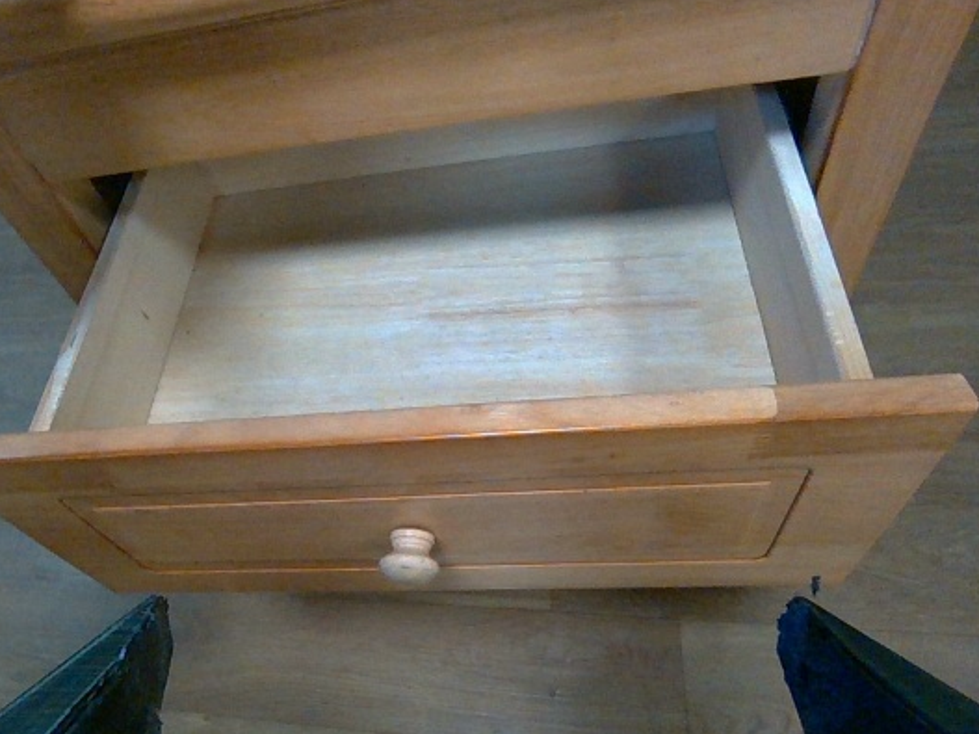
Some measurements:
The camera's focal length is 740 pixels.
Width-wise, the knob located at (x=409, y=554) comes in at two centimetres.
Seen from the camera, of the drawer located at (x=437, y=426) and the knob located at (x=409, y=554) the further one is the knob.
